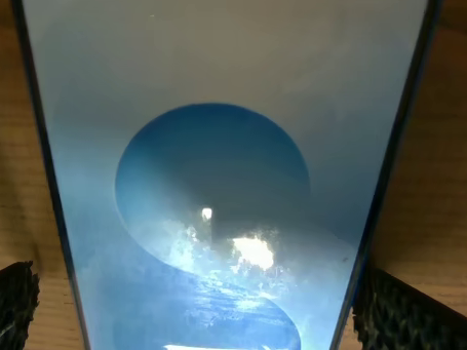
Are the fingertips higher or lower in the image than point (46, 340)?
higher
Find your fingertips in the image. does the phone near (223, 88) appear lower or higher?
higher
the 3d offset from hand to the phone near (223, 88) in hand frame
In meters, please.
0.006 m to the right, 0.057 m up, 0.004 m back
